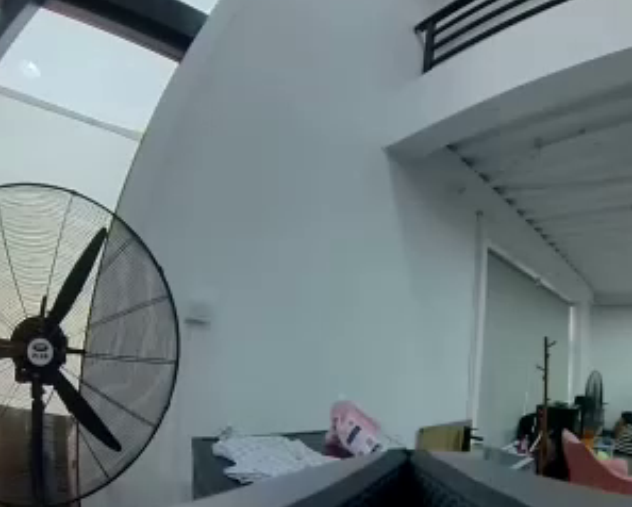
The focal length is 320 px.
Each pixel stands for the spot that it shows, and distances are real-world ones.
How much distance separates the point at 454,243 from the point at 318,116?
1.248m

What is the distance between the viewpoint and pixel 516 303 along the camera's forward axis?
2.907 metres

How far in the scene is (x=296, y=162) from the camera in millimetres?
1517

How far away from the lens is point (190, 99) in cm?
128.2

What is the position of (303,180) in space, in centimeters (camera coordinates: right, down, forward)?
(-6.4, -34.0, 152.2)

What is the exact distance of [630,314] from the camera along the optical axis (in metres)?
3.677

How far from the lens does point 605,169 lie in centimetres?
167.0

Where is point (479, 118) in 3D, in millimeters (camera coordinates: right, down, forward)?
(769, -698, 1414)

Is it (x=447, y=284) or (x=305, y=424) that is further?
(x=447, y=284)

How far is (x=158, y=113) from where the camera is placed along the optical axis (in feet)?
3.951

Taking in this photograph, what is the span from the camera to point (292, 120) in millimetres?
1532

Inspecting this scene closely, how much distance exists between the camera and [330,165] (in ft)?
5.305

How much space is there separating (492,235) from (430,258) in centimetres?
100.8

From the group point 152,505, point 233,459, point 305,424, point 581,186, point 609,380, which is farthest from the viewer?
point 609,380

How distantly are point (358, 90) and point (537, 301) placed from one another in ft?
10.574

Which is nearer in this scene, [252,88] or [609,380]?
[252,88]

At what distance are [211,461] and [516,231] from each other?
2.946 metres

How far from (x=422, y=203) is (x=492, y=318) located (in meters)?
1.424

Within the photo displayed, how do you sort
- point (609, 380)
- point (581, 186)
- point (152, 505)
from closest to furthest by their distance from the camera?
point (152, 505) → point (581, 186) → point (609, 380)

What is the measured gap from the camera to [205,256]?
124.0cm

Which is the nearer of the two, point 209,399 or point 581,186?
point 209,399

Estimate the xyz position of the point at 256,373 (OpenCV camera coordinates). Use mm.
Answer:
(-254, 476, 1263)

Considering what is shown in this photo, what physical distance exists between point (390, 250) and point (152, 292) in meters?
1.228
